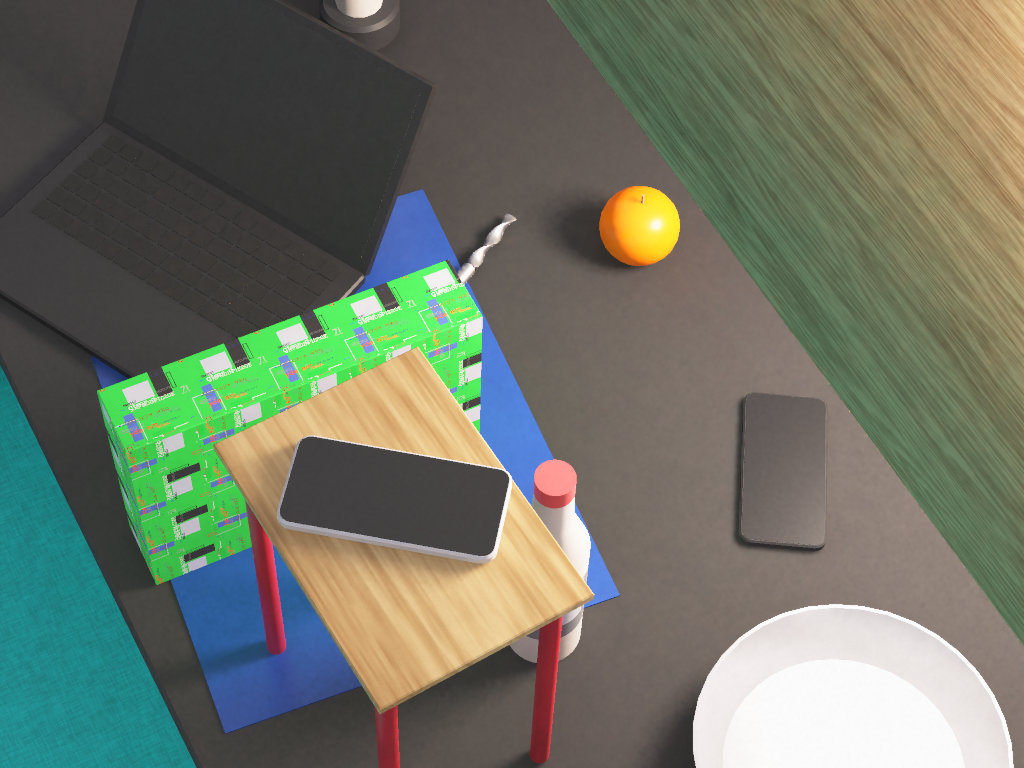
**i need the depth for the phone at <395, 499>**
1.42 metres or so.

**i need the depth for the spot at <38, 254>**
1.87 metres or so.

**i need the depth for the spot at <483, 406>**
1.81 metres or so.

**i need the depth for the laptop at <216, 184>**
1.91 metres or so.

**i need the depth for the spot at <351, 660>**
1.36 metres or so.

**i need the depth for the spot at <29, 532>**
2.62 metres or so.

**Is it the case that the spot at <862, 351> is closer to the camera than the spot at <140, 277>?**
No.

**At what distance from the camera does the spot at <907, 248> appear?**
I'd estimate 2.05 metres.

